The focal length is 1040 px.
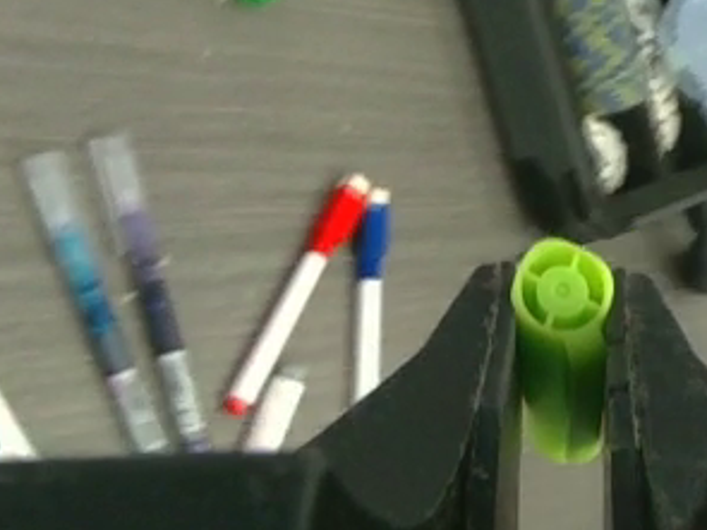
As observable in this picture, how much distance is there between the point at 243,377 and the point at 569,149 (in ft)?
0.585

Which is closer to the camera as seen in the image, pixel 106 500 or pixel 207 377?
pixel 106 500

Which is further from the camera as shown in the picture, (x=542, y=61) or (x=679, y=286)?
(x=679, y=286)

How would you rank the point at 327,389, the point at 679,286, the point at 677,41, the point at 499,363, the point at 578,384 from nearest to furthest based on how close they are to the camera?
the point at 499,363, the point at 578,384, the point at 327,389, the point at 677,41, the point at 679,286

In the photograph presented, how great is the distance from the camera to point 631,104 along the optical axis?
49.1cm

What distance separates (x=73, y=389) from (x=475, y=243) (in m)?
0.194

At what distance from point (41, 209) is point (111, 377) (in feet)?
0.208

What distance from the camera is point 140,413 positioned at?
1.294 ft

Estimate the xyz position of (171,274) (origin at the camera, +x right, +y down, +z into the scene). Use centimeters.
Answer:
(-6.6, 0.3, 41.6)

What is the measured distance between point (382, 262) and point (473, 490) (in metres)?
0.385

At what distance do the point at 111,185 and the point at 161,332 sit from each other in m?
0.056

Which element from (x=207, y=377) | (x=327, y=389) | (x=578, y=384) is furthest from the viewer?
(x=327, y=389)

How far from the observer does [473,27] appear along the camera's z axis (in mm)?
508

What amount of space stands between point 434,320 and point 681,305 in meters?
0.178

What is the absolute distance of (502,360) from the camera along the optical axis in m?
0.107

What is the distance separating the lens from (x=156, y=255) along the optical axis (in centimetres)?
40.7

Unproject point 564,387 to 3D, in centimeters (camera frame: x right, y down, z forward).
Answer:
(2.7, 1.5, 13.0)

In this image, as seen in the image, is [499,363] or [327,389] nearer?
[499,363]

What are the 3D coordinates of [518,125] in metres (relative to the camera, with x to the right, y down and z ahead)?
(0.081, -0.067, 0.498)

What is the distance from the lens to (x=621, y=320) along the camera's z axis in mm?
113

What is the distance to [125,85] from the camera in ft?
1.359

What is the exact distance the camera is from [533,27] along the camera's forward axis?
1.551 feet

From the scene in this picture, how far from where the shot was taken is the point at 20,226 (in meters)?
0.388
